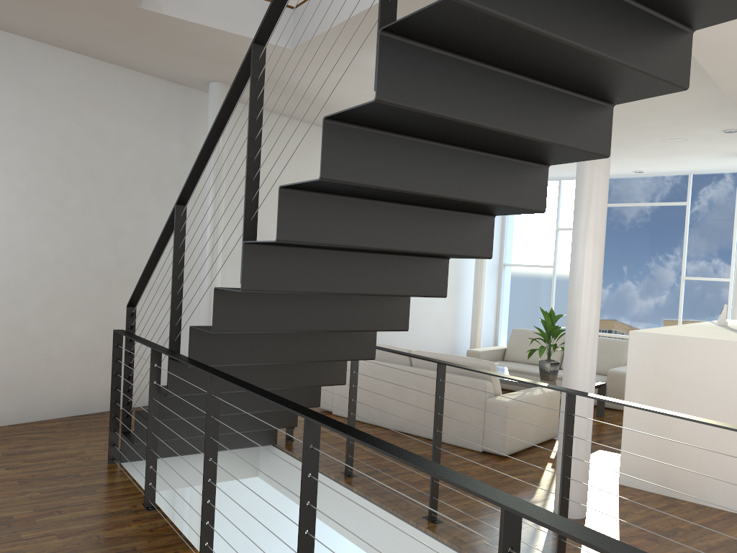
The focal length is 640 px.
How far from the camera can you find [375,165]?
1.83 m

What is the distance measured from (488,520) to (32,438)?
267cm

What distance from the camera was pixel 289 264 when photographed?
2.24 meters

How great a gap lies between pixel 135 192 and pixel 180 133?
0.60m

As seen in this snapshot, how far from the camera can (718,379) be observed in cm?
320

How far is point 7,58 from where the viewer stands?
3.85m

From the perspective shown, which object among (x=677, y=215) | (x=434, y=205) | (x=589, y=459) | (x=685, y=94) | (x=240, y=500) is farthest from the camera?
(x=677, y=215)

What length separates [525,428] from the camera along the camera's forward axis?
403 cm

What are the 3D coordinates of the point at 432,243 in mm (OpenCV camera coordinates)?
(228, -177, 2283)

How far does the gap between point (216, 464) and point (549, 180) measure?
23.1 ft

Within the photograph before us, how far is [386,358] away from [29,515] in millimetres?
2488

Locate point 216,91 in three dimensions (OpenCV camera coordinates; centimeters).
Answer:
(-111, -147, 466)

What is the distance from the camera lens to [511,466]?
3707 millimetres

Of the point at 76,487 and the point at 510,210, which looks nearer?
the point at 510,210

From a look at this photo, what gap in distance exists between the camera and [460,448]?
13.2 feet

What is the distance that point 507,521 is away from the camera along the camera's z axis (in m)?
1.08

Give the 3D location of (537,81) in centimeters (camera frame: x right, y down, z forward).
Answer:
(48, -61, 183)

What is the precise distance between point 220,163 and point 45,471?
245 centimetres

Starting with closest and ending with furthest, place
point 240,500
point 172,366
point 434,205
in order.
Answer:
point 434,205 < point 172,366 < point 240,500

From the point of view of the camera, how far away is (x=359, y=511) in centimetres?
315

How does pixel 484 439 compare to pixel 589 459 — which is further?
pixel 484 439

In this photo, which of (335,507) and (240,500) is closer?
(335,507)

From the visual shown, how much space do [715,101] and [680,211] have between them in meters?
3.24
